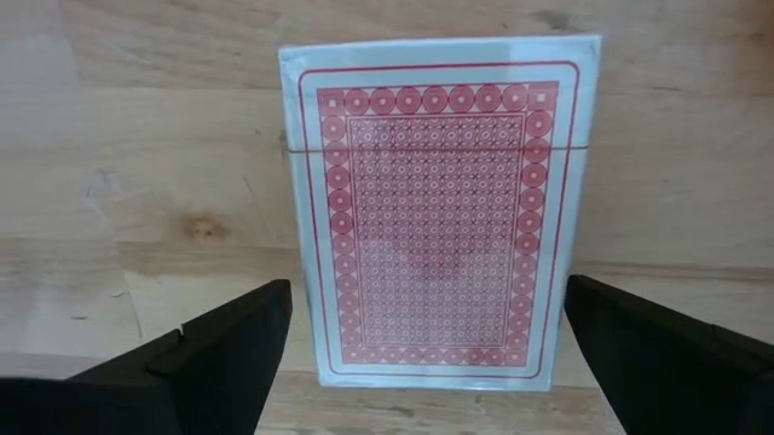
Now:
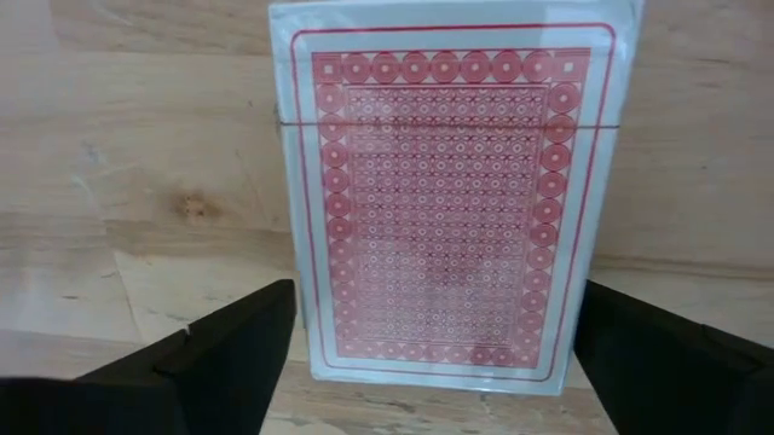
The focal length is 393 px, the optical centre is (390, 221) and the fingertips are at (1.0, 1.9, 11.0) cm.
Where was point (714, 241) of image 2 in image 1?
[679, 246]
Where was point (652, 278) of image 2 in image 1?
[627, 281]
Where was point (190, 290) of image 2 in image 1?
[197, 307]
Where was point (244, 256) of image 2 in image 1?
[250, 273]
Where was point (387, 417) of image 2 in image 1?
[388, 422]
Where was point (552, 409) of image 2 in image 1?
[542, 407]
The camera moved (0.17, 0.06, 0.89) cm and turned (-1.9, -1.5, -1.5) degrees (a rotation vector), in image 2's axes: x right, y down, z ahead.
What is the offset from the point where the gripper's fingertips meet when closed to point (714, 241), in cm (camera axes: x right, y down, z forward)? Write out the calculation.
Match in image 1: (679, 246)
Lens distortion: small
With the camera's turn undone = (679, 246) rotated by (1.9, 1.5, 1.5) degrees = (694, 241)
Shift in x = 694 − 714 = -20 px
Pixels from centre = 694 − 390 = 304 px
Depth = (focal length × move right − pixels from centre × move ahead) ÷ shift = (393 × 0.17 − 304 × 0.89) ÷ (-20) = (66.81 − 270.56) ÷ (-20) = -203.75 ÷ (-20) = 10.2 cm
Right of the camera = (x − centre x) × depth ÷ focal length = (714 − 390) × 10.2 ÷ 393 = 8.4 cm
Down from the camera = (y − centre y) × depth ÷ focal length = (241 − 221) × 10.2 ÷ 393 = 0.5 cm
From the fingertips = (right, down, depth) − fingertips = (8.4, 0.5, 10.2) − (1.0, 1.9, 11.0) = (7.4, -1.4, -0.8) cm
Would the fingertips close on that exact spot? no
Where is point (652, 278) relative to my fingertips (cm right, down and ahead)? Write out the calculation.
Match in image 1: (627, 281)
Lens distortion: small, but the parallax is too slight for a reliable depth
Estimated depth ≈ 10.1 cm
Right of the camera = (x − centre x) × depth ÷ focal length = (652 − 390) × 10.1 ÷ 393 = 6.7 cm
Down from the camera = (y − centre y) × depth ÷ focal length = (278 − 221) × 10.1 ÷ 393 = 1.5 cm
From the fingertips = (right, down, depth) − fingertips = (6.7, 1.5, 10.1) − (1.0, 1.9, 11.0) = (5.7, -0.4, -0.9) cm
Would the fingertips close on that exact spot? no
